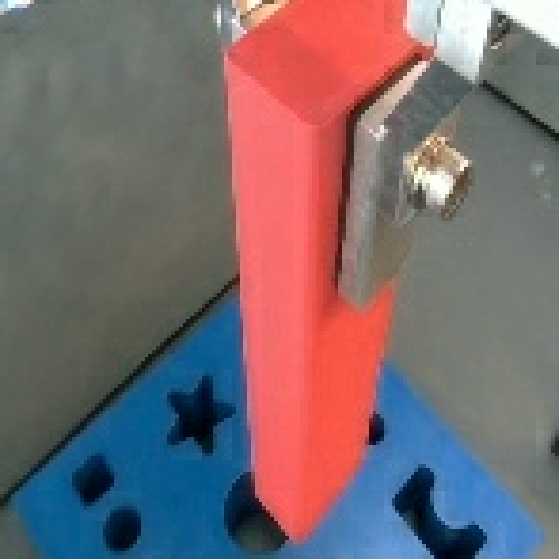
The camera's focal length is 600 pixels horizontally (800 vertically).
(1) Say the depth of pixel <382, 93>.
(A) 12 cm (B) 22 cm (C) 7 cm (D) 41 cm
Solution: A
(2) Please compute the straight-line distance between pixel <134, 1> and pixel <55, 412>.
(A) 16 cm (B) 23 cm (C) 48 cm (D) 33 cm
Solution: B
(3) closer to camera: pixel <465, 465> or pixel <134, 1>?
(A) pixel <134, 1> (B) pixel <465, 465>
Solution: B
